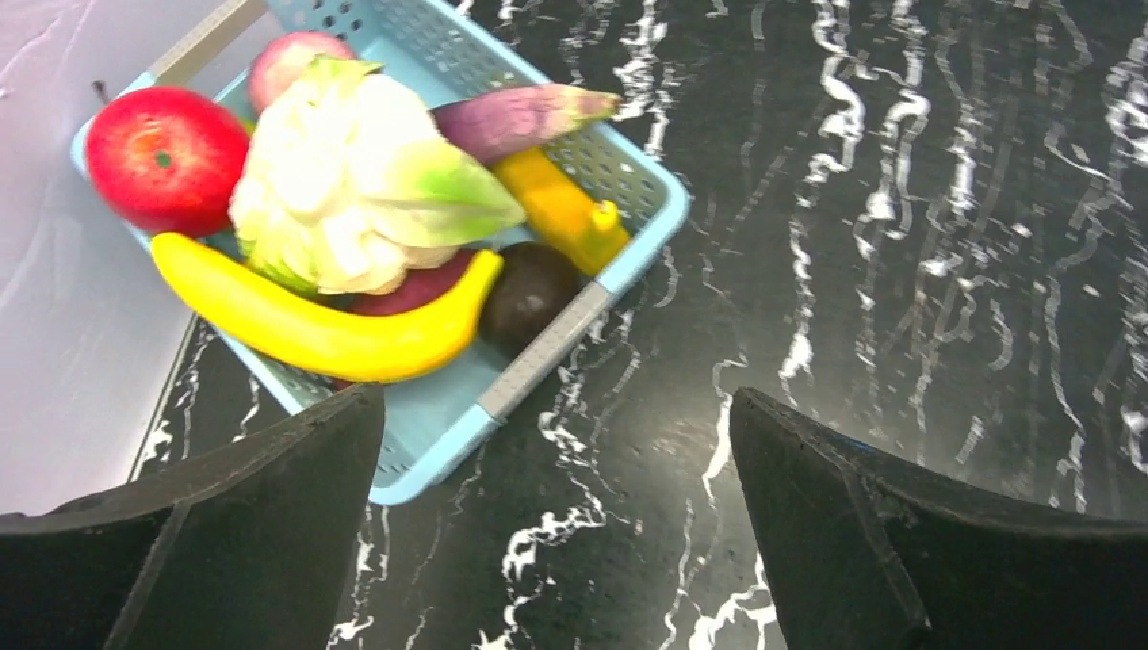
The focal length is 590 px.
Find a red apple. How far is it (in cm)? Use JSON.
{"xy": [165, 148], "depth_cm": 27.7}
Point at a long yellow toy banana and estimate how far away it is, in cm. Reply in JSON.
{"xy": [336, 344], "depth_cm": 27.9}
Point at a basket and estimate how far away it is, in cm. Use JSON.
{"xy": [452, 75], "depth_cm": 38.2}
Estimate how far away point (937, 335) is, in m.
0.33
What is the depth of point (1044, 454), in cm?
30.9
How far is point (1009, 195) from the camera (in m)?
0.35
